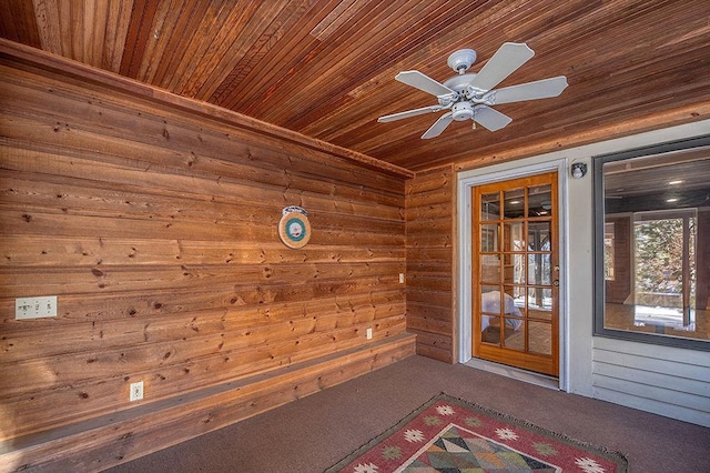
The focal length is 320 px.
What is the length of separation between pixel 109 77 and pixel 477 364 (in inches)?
166

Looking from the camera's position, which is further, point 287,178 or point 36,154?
point 287,178

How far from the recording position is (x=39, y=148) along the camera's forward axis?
192 cm

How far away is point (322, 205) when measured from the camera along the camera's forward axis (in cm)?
338

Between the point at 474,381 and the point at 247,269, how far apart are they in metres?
2.51

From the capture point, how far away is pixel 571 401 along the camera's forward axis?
2.90m

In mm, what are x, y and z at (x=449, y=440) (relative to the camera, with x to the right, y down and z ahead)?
(674, 1446, 2307)

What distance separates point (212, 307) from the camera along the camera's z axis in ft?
8.39

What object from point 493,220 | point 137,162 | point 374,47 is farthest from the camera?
point 493,220

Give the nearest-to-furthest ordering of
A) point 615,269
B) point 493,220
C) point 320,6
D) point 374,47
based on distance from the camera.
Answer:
point 320,6 → point 374,47 → point 615,269 → point 493,220

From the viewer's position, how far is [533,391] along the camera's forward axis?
3088 mm

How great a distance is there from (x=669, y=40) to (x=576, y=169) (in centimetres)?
149

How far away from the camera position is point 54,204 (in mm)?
1957

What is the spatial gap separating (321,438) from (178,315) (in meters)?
1.37

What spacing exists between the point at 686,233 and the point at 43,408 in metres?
4.69

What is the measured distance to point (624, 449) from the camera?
2.21 metres

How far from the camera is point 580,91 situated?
2225mm

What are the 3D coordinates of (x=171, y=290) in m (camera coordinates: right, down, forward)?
(-1.34, 0.39, 2.37)

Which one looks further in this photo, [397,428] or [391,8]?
[397,428]

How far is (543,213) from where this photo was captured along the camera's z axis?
3.48 meters

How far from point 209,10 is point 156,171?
125 cm

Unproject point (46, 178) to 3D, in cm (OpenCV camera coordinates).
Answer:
(-184, -35, 194)

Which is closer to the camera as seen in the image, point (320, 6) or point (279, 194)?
point (320, 6)
